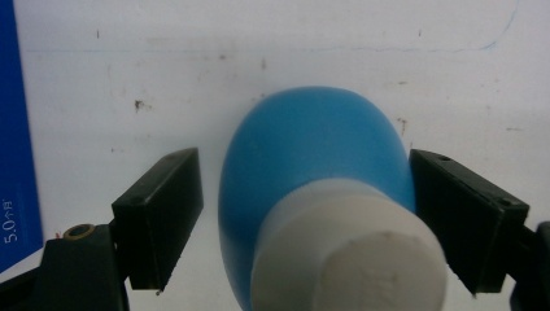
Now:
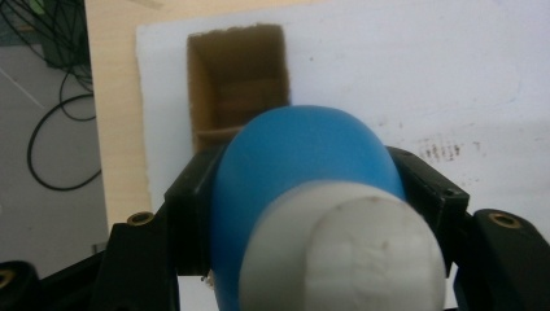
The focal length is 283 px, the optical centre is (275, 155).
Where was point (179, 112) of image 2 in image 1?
out of view
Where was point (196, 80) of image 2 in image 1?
out of view
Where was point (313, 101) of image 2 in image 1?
out of view
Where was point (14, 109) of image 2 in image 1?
out of view
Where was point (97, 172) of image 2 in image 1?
out of view
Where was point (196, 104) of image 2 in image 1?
out of view
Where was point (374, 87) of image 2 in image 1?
out of view
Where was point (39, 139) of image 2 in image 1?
out of view
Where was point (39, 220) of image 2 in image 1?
out of view
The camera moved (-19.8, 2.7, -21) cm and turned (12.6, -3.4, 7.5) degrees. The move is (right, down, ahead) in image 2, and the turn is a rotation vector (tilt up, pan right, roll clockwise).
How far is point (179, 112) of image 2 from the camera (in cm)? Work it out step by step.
Same point in image 1: out of view, so can't triangulate
Estimated depth ~ 44.9 cm
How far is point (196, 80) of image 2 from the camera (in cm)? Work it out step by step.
Same point in image 1: out of view, so can't triangulate
Estimated depth ~ 30.5 cm
